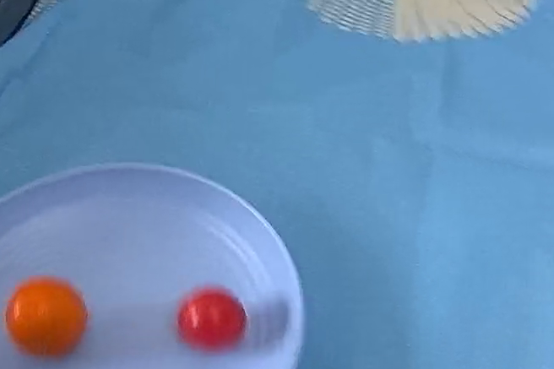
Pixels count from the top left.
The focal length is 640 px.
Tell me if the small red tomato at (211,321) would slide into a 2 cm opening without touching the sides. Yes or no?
No.

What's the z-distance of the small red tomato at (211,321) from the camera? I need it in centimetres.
28.2

